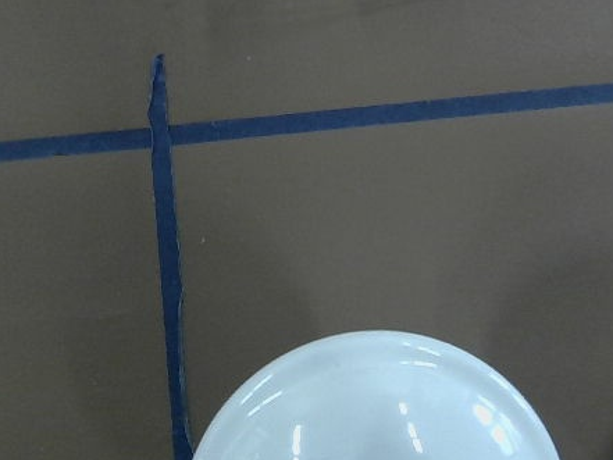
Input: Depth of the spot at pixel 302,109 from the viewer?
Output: approx. 30.6 cm
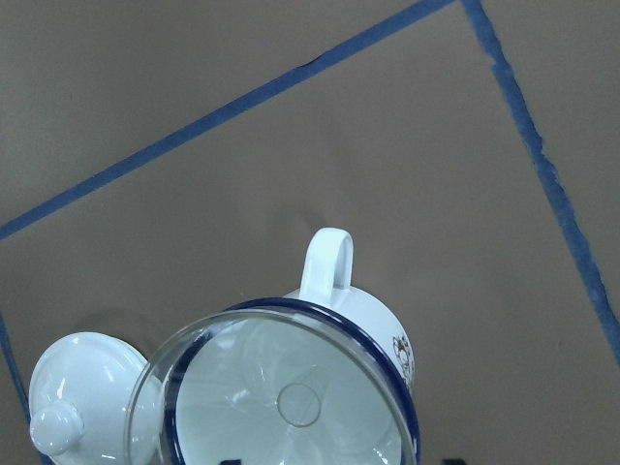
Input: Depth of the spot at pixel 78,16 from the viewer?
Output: approx. 31.9 cm
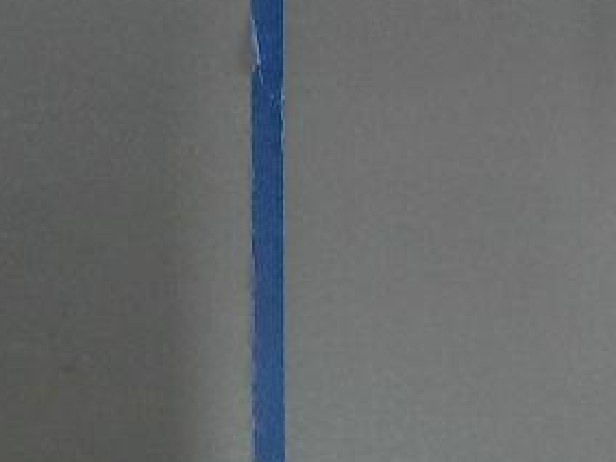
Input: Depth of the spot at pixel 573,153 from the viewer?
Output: approx. 31.1 cm
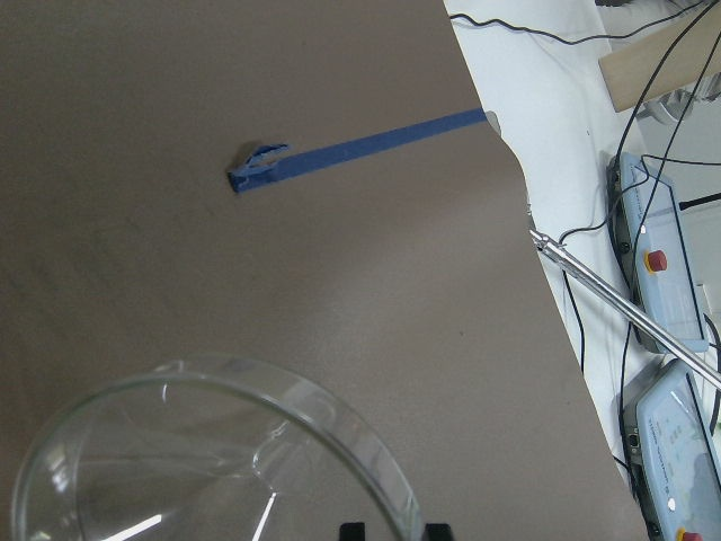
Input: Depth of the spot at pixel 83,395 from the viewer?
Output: approx. 16.9 cm
